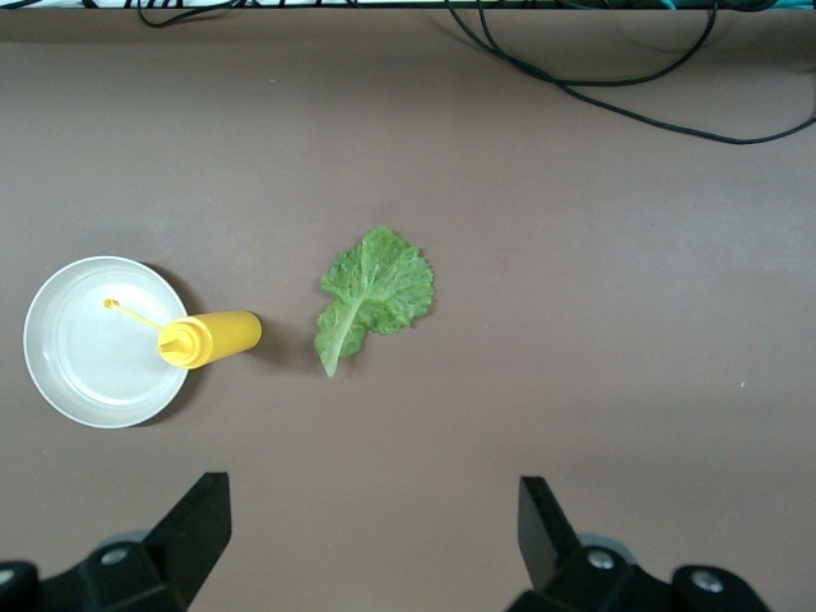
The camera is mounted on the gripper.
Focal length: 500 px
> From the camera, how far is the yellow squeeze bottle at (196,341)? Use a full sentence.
The yellow squeeze bottle at (196,341) is at a depth of 435 mm.
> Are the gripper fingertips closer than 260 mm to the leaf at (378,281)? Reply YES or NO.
NO
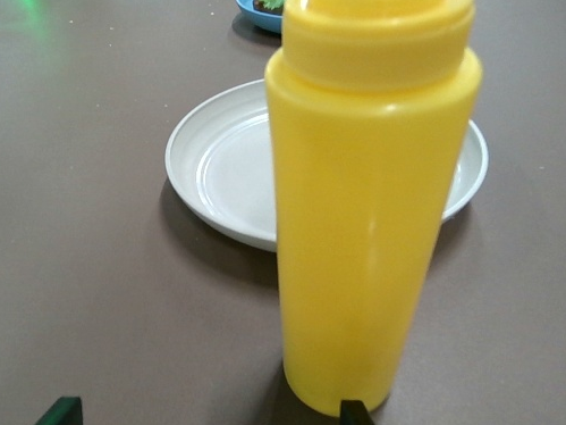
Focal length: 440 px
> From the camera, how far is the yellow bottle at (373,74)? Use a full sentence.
The yellow bottle at (373,74) is at a depth of 82 mm.
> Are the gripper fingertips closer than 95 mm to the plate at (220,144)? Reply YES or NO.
NO
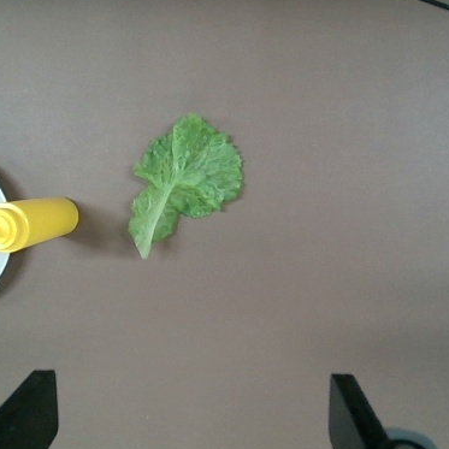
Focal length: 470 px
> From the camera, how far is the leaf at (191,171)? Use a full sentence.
The leaf at (191,171) is at a depth of 546 mm.
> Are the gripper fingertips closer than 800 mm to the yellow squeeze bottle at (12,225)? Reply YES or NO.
YES
